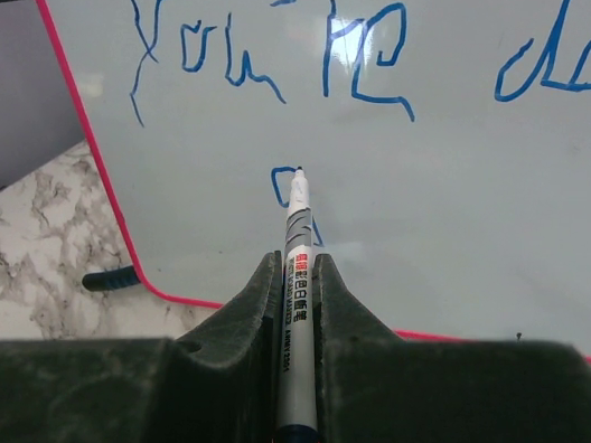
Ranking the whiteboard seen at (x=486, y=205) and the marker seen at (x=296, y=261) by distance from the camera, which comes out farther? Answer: the whiteboard
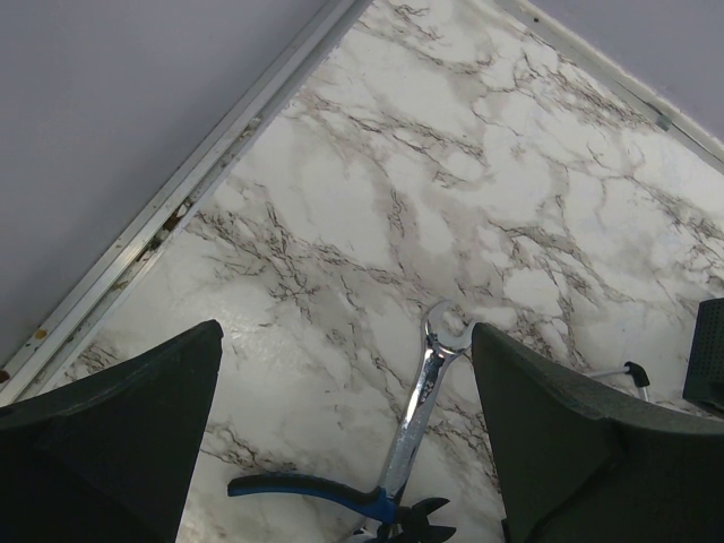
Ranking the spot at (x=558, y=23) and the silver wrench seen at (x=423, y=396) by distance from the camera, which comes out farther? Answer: the spot at (x=558, y=23)
